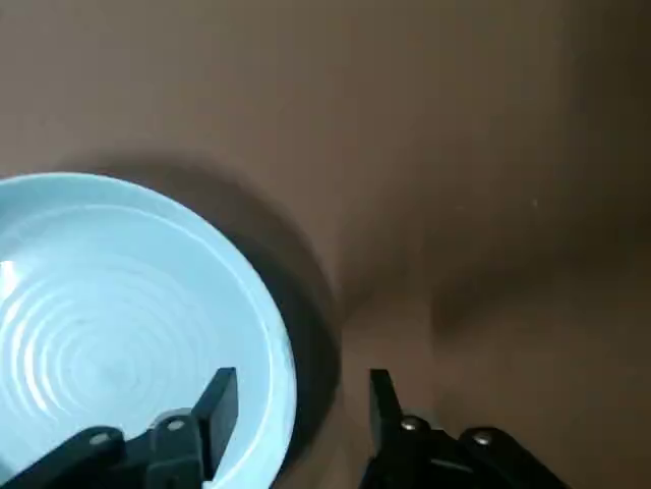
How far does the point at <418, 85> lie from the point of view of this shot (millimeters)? about 169 mm
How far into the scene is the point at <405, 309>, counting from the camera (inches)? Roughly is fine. about 7 in
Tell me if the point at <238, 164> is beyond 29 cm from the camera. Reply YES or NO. NO
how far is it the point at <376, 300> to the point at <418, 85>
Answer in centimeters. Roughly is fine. about 10 cm
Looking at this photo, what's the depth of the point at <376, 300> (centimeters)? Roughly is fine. about 18 cm
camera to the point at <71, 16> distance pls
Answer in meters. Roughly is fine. about 0.16 m
